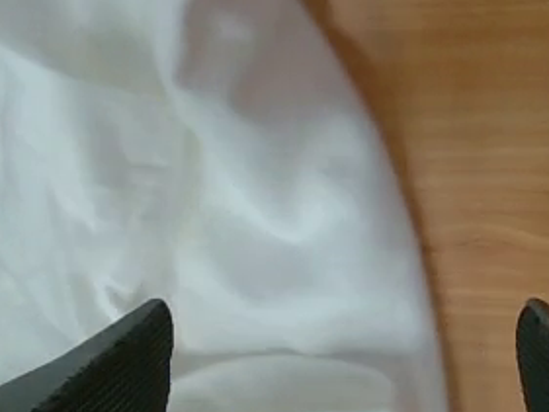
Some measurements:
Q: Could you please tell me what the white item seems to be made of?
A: It seems to be made of soft fabric.
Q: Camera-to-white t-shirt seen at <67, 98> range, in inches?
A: 8.3 inches
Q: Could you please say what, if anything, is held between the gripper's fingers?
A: Nothing appears to be held
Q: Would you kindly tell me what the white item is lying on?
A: A brown, wood-grained surface
